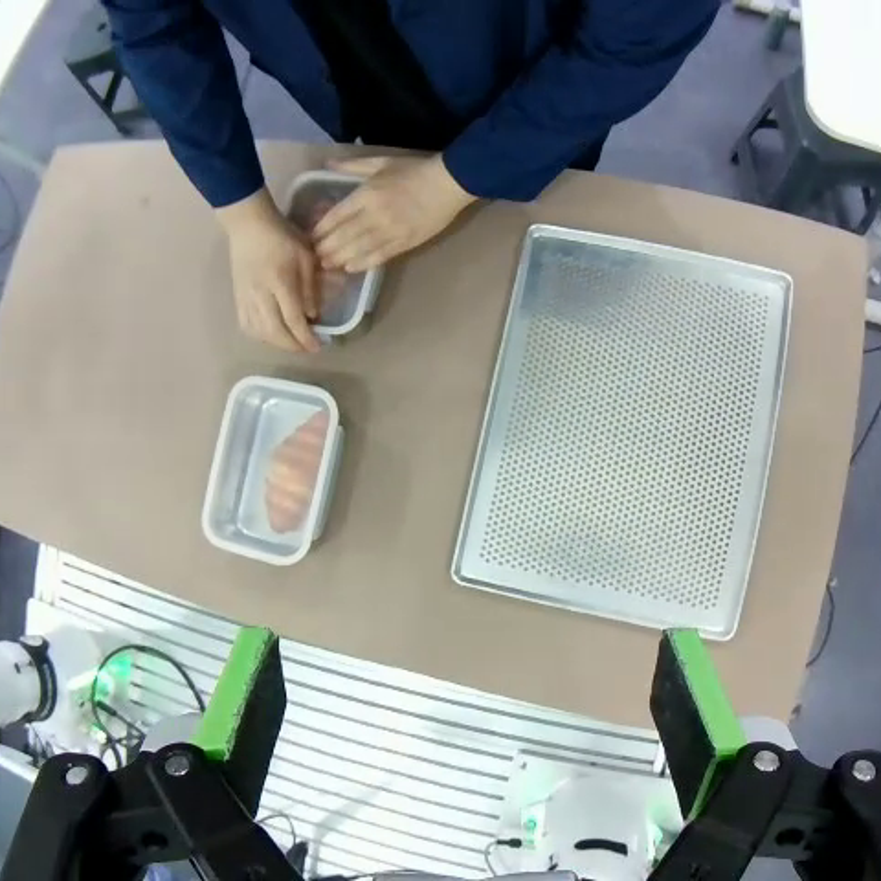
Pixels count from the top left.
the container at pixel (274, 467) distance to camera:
69.7cm
